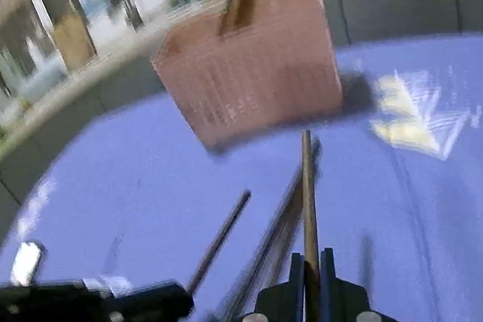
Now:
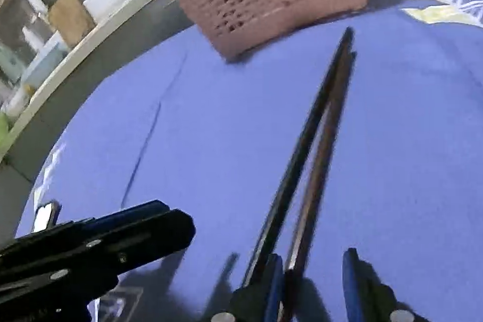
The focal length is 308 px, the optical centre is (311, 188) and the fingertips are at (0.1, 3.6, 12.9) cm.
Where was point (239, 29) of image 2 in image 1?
[219, 122]
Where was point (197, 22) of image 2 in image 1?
[182, 109]
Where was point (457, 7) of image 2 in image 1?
[424, 123]
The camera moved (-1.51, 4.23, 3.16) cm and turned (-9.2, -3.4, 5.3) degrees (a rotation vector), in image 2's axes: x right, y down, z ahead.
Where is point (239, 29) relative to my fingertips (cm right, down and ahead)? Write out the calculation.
Same point in image 1: (219, 122)
Lens distortion: too large to triangulate
Depth ≈ 24.7 cm
Right of the camera ≈ -6.6 cm
Down from the camera ≈ -14.5 cm
From the fingertips = (right, down, depth) - fingertips = (-6.6, -14.5, 24.7) - (0.1, 3.6, 12.9) = (-6.7, -18.1, 11.8) cm
Is that point where the fingertips would close? no
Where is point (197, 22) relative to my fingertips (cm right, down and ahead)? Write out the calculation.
Same point in image 1: (182, 109)
Lens distortion: too large to triangulate
Depth ≈ 23.5 cm
Right of the camera ≈ -10.4 cm
Down from the camera ≈ -15.1 cm
From the fingertips = (right, down, depth) - fingertips = (-10.4, -15.1, 23.5) - (0.1, 3.6, 12.9) = (-10.5, -18.7, 10.6) cm
Is that point where the fingertips would close? no
